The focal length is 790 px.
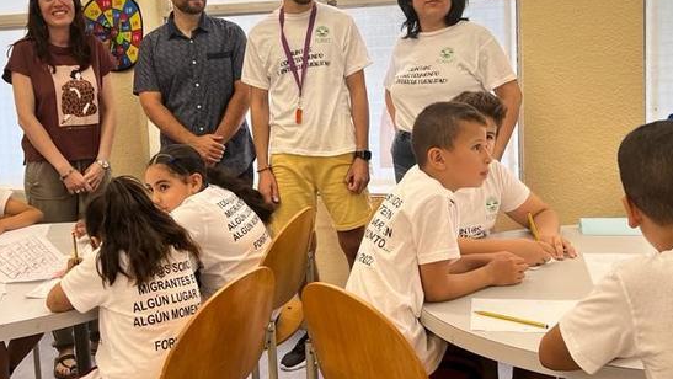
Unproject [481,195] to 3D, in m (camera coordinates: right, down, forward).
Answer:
(0.43, 0.02, 2.35)

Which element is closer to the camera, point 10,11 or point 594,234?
point 594,234

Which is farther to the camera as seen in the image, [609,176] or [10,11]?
[10,11]

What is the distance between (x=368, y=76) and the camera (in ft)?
12.6

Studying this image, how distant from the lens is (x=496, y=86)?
296 cm

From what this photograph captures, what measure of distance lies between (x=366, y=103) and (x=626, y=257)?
1358 mm

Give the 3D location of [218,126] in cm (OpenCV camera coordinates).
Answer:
(-50, -27, 333)

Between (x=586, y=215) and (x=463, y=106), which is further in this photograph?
(x=586, y=215)

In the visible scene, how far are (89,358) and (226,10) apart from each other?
1963mm

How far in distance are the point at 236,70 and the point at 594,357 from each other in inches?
93.4

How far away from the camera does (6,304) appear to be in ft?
6.09

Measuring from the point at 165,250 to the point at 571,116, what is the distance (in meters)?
2.15

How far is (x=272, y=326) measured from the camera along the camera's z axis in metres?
2.07

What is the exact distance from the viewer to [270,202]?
3064 millimetres

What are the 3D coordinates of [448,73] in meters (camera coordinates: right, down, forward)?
(0.42, -0.43, 2.92)

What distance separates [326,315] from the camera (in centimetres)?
156

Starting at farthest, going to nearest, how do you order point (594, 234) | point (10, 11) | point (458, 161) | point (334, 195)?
point (10, 11) → point (334, 195) → point (594, 234) → point (458, 161)

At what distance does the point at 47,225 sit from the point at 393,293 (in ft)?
5.22

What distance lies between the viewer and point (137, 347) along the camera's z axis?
1764mm

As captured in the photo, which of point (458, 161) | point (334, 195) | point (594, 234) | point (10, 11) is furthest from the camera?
point (10, 11)

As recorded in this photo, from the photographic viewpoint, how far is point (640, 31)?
10.7ft

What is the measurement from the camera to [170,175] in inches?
86.7

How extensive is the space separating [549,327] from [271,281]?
1.98ft
